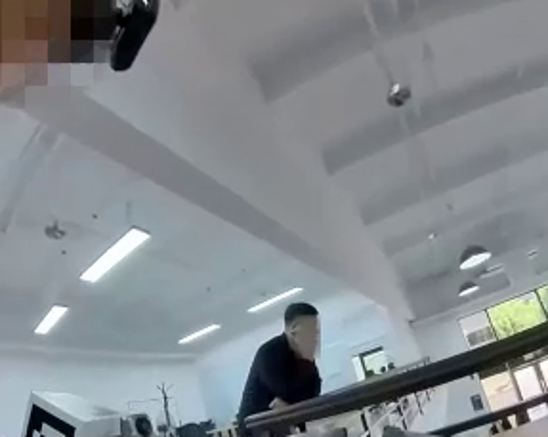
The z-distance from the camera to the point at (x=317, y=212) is 2.88m.
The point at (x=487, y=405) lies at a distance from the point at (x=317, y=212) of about 6.44m.
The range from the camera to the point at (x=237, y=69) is 2.56m.
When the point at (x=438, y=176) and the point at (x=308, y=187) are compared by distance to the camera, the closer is the point at (x=308, y=187).
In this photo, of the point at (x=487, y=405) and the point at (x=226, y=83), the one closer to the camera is the point at (x=226, y=83).
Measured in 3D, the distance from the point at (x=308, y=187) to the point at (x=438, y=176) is 2.50m.
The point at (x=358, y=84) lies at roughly 2.97m from the camera.
